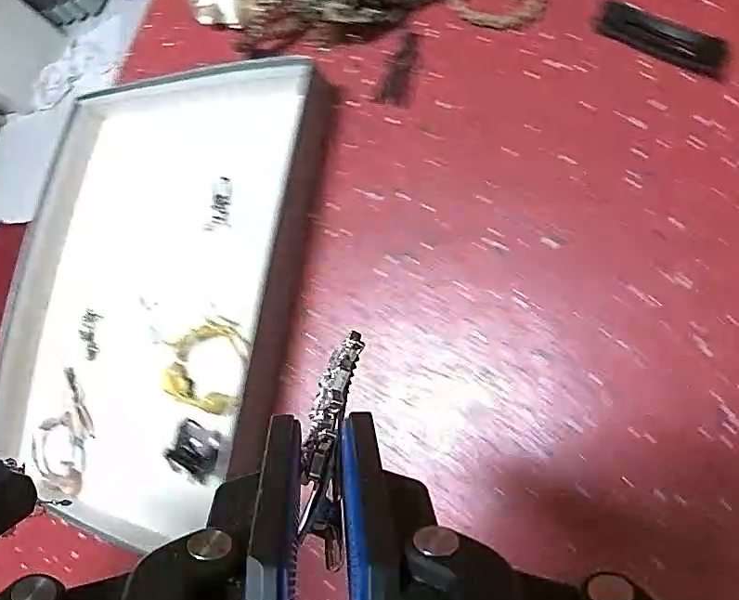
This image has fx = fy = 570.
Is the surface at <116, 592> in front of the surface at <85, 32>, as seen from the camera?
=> Yes.
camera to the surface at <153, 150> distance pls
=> ~14.8 inches.
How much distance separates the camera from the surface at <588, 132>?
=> ~11.0 inches.
